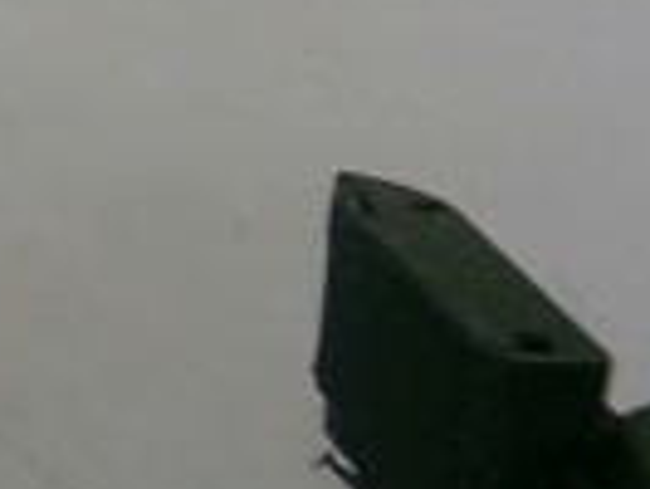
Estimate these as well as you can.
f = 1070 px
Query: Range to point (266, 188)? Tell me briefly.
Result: Close to 0.210 m.
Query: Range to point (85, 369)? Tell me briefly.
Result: Close to 0.177 m.
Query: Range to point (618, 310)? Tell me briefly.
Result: Close to 0.205 m.
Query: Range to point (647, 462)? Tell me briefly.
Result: Close to 0.075 m.
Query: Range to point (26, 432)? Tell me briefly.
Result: Close to 0.167 m.
